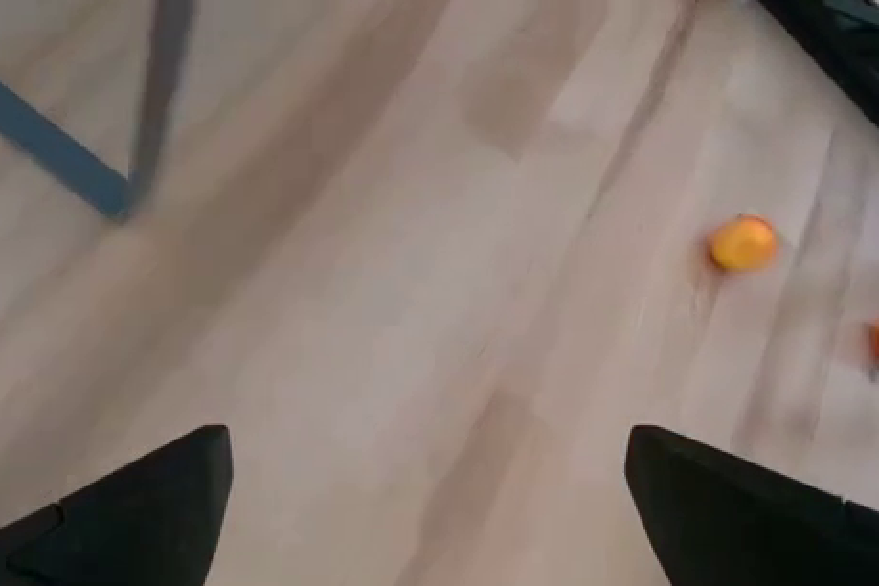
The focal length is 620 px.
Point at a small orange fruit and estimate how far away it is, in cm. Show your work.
Pixel: (745, 238)
Opposite edges: (735, 220), (751, 269)
Size in pixels = √((751 − 735)² + (269 − 220)²) = 52 px
Physical size ≈ 2.8 cm
Depth = focal length × physical size / size in pixels = 620 × 2.8 / 52 = 33.4 cm
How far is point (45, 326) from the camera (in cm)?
20.4
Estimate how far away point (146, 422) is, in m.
0.21
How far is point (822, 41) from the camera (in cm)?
43.7
